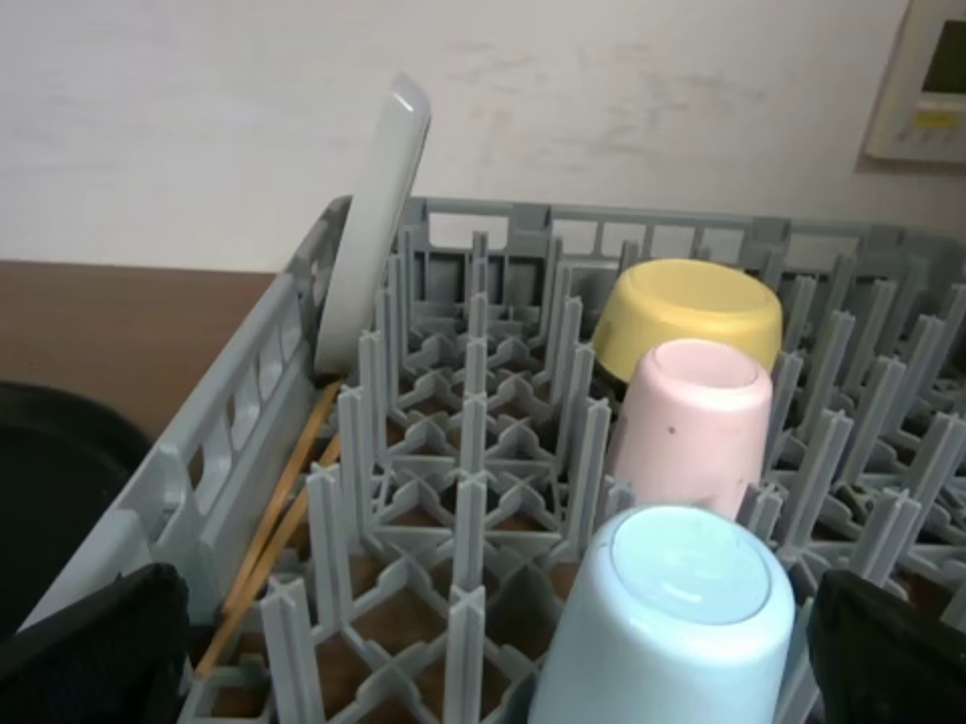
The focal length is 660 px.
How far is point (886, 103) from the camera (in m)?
0.540
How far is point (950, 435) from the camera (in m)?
0.289
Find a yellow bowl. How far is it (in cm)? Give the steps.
Pixel: (683, 298)
Endpoints: (599, 324), (779, 309)
Size in the image = √((779 - 599)² + (324 - 309)²) = 181 px
Physical size ≈ 10.4 cm
Distance = focal length × physical size / size in the image = 660 × 10.4 / 181 = 37.9 cm
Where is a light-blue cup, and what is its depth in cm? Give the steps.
Pixel: (669, 646)
Endpoints: (562, 615), (793, 615)
Size in the image = 793 - 562 = 231 px
Physical size ≈ 6.3 cm
Distance = focal length × physical size / size in the image = 660 × 6.3 / 231 = 18.0 cm
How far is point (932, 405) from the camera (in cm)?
45.2
